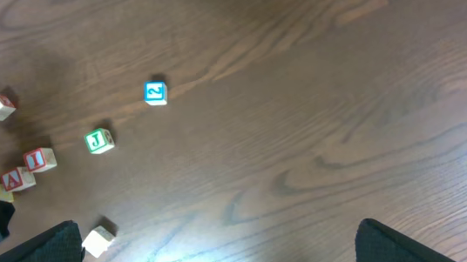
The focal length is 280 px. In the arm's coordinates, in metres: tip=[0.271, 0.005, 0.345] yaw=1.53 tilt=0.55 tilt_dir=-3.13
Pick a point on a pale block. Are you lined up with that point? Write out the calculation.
Pale block: pixel (18, 178)
Going straight down, the gripper lands at: (221, 186)
Gap right in the image ~ -0.309 m
Gap up in the image ~ 0.008 m
Image right, in the arm's axes = (cos(yaw), sin(yaw)) = (cos(1.53), sin(1.53)) = (0.041, 0.999)
Image up, in the arm's axes = (-sin(yaw), cos(yaw)) = (-0.999, 0.041)
Move = gap right * image right + gap up * image up = -0.309 * (0.041, 0.999) + 0.008 * (-0.999, 0.041) = (-0.021, -0.308) m
Goal = tip + move = (0.271, 0.005) + (-0.021, -0.308) = (0.250, -0.303) m
Length of the move = sqrt((-0.021)**2 + (-0.308)**2) = 0.309 m
Lined up (within 0.02 m)? 0.309 >= 0.02, so no
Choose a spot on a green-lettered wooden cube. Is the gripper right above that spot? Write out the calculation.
Green-lettered wooden cube: pixel (99, 142)
Going straight down, the gripper lands at: (221, 186)
Gap right in the image ~ -0.185 m
Gap up in the image ~ 0.066 m
Image right, in the arm's axes = (cos(yaw), sin(yaw)) = (cos(1.53), sin(1.53)) = (0.041, 0.999)
Image up, in the arm's axes = (-sin(yaw), cos(yaw)) = (-0.999, 0.041)
Move = gap right * image right + gap up * image up = -0.185 * (0.041, 0.999) + 0.066 * (-0.999, 0.041) = (-0.074, -0.182) m
Goal = tip + move = (0.271, 0.005) + (-0.074, -0.182) = (0.197, -0.177) m
Length of the move = sqrt((-0.074)**2 + (-0.182)**2) = 0.196 m
Lined up (within 0.02 m)? 0.196 >= 0.02, so no
